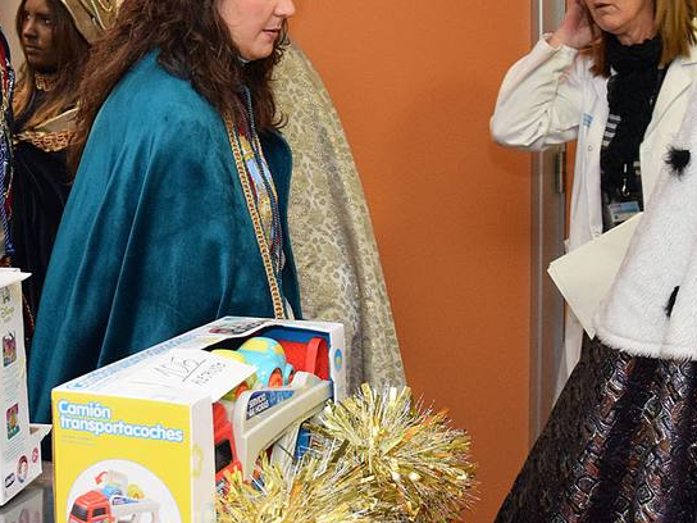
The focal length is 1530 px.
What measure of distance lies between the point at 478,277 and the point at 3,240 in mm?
2081

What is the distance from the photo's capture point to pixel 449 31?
14.5ft

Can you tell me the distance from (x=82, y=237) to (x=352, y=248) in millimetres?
743

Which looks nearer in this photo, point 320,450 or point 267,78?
point 320,450

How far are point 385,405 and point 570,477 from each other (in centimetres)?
67

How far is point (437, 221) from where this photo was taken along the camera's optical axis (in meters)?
4.48

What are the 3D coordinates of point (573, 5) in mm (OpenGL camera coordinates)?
(564, 651, -3975)

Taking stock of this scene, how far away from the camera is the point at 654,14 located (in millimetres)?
3834

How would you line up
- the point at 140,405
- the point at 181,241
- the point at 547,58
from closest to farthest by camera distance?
1. the point at 140,405
2. the point at 181,241
3. the point at 547,58

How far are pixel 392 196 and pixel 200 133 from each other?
2136 mm

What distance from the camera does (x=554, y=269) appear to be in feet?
10.1

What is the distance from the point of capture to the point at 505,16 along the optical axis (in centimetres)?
454

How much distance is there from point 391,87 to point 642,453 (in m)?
2.13

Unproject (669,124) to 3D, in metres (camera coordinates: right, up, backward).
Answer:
(0.73, 0.32, -3.63)

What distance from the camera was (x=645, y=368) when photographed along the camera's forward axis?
2.43m

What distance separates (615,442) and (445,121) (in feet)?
7.03

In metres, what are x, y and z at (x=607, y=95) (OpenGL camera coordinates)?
(0.63, 0.41, -3.87)

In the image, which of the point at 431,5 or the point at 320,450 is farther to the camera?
the point at 431,5

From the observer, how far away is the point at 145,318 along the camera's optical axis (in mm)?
2204

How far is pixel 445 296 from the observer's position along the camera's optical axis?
4.51m

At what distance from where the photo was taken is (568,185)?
15.1ft

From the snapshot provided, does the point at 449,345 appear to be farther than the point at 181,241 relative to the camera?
Yes

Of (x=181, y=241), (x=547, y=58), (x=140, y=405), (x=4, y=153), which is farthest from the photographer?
(x=547, y=58)
